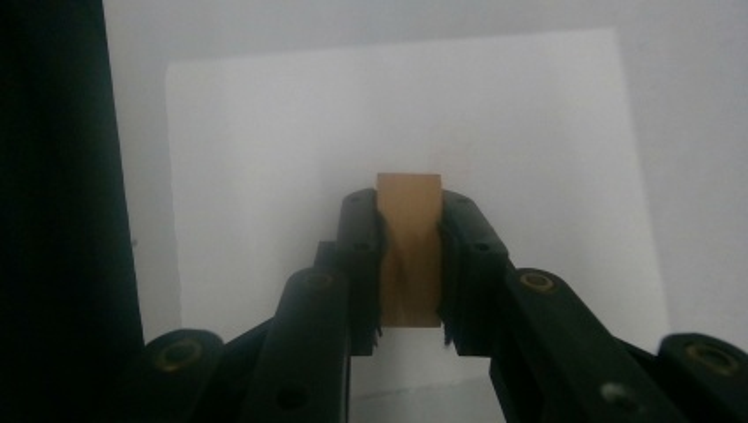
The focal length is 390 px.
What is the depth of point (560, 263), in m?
0.12
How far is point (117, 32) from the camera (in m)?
0.12
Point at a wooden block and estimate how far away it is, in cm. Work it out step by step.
Pixel: (408, 192)
Edges: (410, 175), (410, 326)
Apparent size = 326 - 175 = 151 px
Physical size ~ 3.6 cm
Distance from the camera = focal length * physical size / apparent size = 390 * 3.6 / 151 = 9.3 cm
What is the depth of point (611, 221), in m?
0.12
